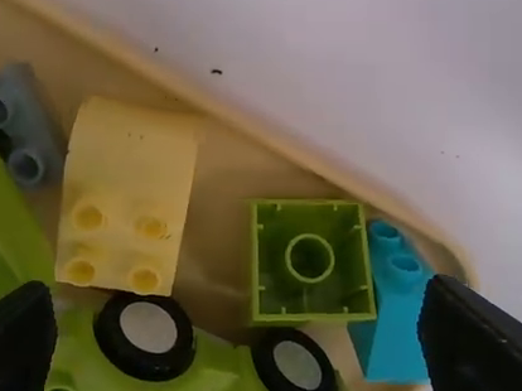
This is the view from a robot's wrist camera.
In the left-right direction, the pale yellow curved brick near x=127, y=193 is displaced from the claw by 28 mm left.
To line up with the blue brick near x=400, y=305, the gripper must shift right.
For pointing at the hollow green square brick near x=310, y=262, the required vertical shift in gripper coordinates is down.
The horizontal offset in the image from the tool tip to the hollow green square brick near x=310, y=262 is 20 mm right.
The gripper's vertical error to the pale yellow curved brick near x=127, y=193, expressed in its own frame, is 4 mm up.
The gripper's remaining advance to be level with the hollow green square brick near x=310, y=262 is 38 mm.
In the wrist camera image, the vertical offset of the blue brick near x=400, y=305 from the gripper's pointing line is 24 mm down.
